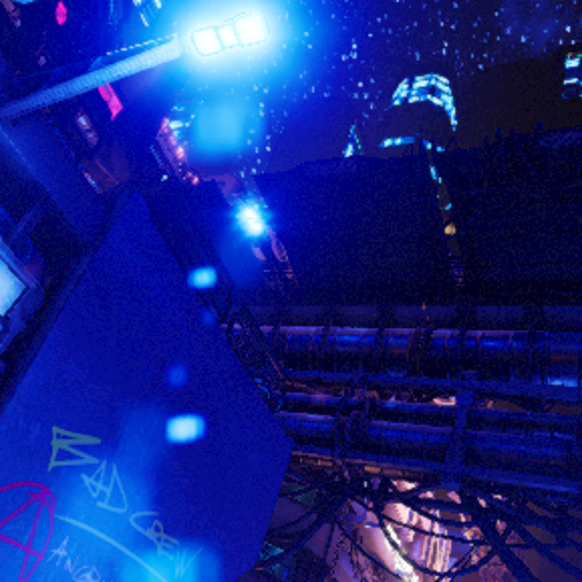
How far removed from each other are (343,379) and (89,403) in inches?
365

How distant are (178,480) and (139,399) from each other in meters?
1.74

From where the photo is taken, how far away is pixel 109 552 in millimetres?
8494

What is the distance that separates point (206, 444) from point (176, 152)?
62.1m

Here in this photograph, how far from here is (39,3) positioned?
26.2 ft

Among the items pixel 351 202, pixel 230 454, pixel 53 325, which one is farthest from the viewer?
pixel 351 202

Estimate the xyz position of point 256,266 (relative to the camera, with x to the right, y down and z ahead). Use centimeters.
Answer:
(-110, -65, 1865)

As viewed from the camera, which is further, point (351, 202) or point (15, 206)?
point (351, 202)

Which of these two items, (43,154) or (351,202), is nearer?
(43,154)

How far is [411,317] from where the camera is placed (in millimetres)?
17768

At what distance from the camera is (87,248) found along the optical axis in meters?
8.43

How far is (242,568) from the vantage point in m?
12.0

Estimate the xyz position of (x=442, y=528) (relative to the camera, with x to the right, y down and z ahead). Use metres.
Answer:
(7.79, 12.74, 34.97)

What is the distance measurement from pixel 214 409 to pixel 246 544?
3037 millimetres

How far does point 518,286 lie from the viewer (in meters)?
16.4

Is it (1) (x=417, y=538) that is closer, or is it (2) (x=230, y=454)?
(2) (x=230, y=454)

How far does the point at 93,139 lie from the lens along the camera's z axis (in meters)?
51.7

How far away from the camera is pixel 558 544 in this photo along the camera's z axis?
545 inches

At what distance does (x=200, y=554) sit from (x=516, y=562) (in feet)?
22.5

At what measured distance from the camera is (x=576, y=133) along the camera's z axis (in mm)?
13160

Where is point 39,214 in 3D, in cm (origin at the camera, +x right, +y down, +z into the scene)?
(-315, -95, 772)

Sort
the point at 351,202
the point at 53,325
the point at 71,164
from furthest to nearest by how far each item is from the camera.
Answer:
the point at 351,202
the point at 71,164
the point at 53,325

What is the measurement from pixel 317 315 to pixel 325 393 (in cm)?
233
